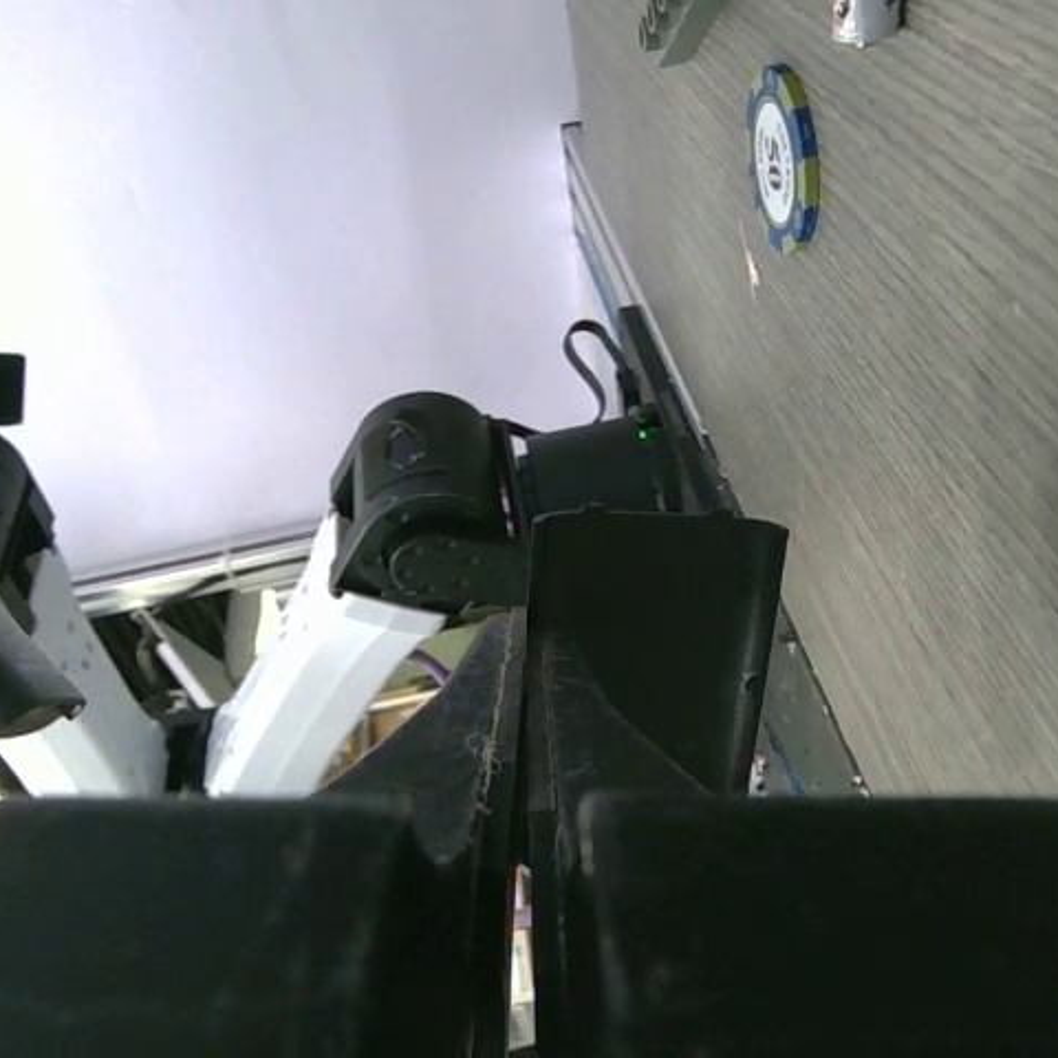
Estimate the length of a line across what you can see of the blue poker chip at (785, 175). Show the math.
Physical size ~ 3.8 cm
Edges: (772, 67), (795, 249)
Size in the image = sqrt((795 - 772)**2 + (249 - 67)**2) = 183 px
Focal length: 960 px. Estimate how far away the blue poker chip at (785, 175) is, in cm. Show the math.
Depth = focal length * physical size / size in the image = 960 * 3.8 / 183 = 19.9 cm
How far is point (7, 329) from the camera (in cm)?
64.9
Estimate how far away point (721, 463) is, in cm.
35.1
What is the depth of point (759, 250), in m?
0.24
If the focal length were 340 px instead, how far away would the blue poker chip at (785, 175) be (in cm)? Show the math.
Depth = focal length * physical size / size in the image = 340 * 3.8 / 183 = 7.1 cm
